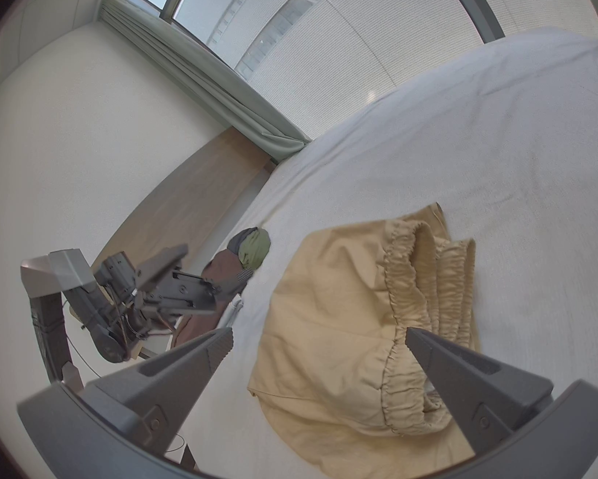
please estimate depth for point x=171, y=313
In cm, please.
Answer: 19.8 cm
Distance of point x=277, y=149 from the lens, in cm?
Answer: 119.4 cm
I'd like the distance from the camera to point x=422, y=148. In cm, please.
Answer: 27.5 cm
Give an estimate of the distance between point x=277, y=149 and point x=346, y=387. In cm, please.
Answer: 130.0 cm
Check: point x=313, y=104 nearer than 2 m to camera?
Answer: yes
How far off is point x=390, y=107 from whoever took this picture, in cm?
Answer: 53.8 cm
